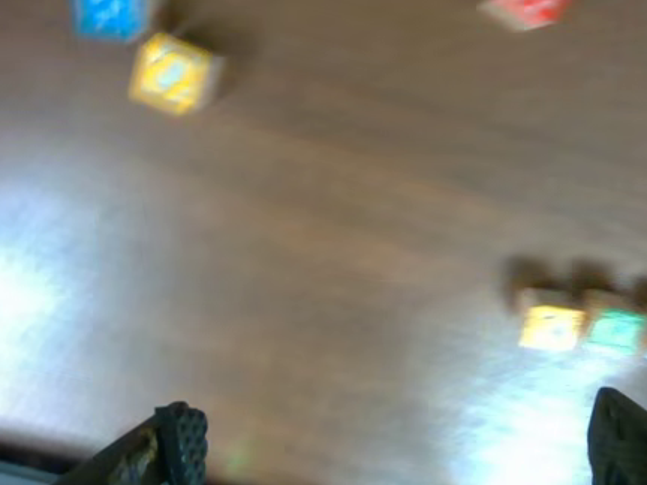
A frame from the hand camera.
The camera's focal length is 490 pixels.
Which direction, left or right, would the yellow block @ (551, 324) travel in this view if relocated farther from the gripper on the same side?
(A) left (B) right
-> (B) right
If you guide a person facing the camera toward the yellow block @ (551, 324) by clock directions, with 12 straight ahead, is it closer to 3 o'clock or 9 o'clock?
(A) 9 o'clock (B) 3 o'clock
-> (A) 9 o'clock
